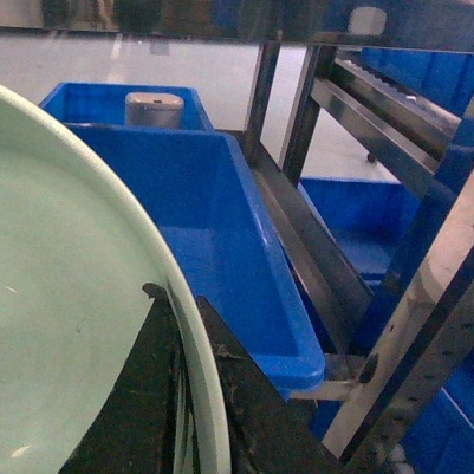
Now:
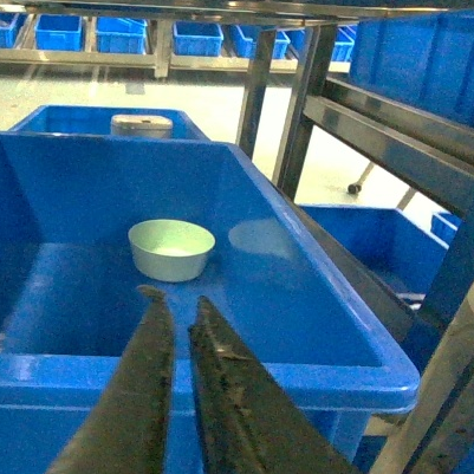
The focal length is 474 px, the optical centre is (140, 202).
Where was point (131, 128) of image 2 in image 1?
[144, 108]
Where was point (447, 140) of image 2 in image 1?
[430, 138]
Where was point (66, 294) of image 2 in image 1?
hidden
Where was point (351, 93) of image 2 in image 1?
[357, 81]
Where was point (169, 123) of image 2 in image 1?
[180, 103]
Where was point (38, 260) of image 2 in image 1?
hidden
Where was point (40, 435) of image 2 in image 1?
hidden
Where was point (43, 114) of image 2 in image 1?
[61, 92]
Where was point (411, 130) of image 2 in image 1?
[403, 124]
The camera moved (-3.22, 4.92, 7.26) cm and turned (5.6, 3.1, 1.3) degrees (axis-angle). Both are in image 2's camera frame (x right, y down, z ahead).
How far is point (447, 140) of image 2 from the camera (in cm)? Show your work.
Match in image 1: (430, 138)
Lens distortion: small
With the camera's turn undone = (430, 138) rotated by (-5.6, -3.1, -1.3) degrees = (393, 180)
Disparity in x = 393 - 447 = -54 px
Pixels from centre = 393 - 140 = 253 px
Depth = (focal length * move right - pixels from centre * move ahead) / disparity = (474 * (-3.22) - 253 * 7.26) / (-54) = (-1526.28 - 1836.78) / (-54) = -3363.06 / (-54) = 62.3 cm
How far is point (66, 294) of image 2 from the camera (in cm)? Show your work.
Match in image 1: hidden, so can't triangulate
Depth ≈ 59.9 cm
